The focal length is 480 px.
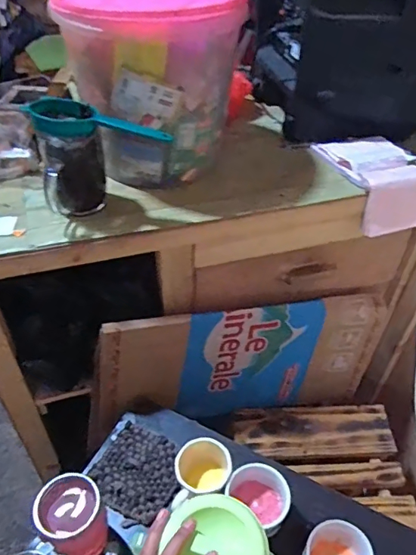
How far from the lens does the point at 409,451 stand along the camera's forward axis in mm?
1059

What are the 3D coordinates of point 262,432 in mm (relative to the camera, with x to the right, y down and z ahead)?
(103, 291, 887)

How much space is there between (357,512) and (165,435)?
1.006 feet

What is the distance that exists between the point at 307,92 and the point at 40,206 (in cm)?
46.3

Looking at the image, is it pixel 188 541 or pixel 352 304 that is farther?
pixel 352 304

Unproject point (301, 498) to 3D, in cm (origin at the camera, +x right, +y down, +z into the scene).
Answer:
(13.5, 32.0, 67.8)

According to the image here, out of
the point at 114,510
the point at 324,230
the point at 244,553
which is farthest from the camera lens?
the point at 324,230

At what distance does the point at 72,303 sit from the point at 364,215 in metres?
0.490

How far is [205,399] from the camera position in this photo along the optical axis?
0.888m

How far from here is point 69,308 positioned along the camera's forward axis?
78.0 cm

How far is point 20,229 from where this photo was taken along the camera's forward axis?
658mm

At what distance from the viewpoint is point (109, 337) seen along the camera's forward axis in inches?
28.05

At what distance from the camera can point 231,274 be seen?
78.2cm

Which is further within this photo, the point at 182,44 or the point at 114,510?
the point at 114,510

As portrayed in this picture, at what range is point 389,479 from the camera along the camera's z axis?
0.825m

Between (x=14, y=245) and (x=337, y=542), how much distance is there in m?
0.591

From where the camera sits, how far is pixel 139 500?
2.248 feet

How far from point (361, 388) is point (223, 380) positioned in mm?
382

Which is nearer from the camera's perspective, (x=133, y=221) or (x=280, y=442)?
(x=133, y=221)

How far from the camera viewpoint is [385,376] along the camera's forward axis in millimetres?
1046

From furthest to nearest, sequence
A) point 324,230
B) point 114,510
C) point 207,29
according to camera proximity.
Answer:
point 324,230 > point 114,510 > point 207,29

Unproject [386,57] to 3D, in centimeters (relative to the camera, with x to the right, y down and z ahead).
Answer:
(26.9, -33.1, 72.4)

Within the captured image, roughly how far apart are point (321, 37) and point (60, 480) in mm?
724
